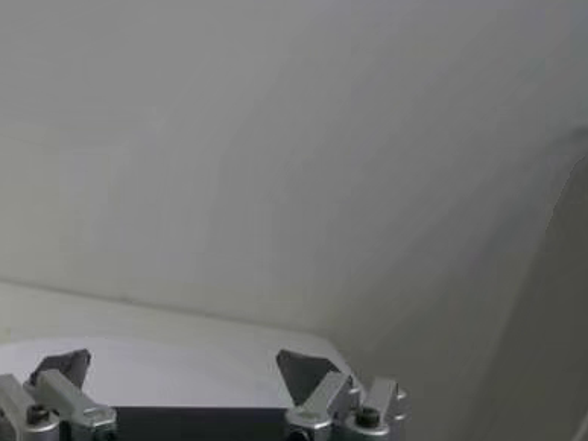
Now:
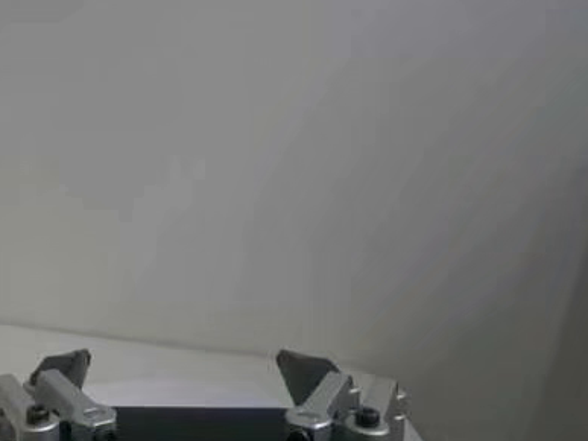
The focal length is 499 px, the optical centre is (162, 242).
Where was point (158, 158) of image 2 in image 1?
[122, 100]
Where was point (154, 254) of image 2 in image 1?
[111, 205]
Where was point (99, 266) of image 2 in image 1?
[51, 215]
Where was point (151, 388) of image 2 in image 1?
[99, 346]
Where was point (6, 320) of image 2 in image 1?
out of view
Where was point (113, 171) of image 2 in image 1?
[71, 110]
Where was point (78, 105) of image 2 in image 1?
[35, 32]
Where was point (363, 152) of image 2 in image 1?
[341, 109]
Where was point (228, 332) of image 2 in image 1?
[186, 292]
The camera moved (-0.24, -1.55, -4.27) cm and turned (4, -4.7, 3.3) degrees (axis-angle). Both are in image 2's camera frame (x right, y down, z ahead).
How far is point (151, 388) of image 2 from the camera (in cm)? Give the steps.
Same point in image 1: (99, 346)
Lens distortion: small
With the camera's turn undone = (99, 346) rotated by (-4, 4.7, -3.3) degrees = (147, 384)
Disparity in x = 147 - 151 = -4 px, too small to triangulate
Depth by eye ≈ 46.4 cm
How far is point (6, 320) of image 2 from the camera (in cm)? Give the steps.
Same point in image 1: out of view, so can't triangulate
Depth by eye ≈ 65.5 cm
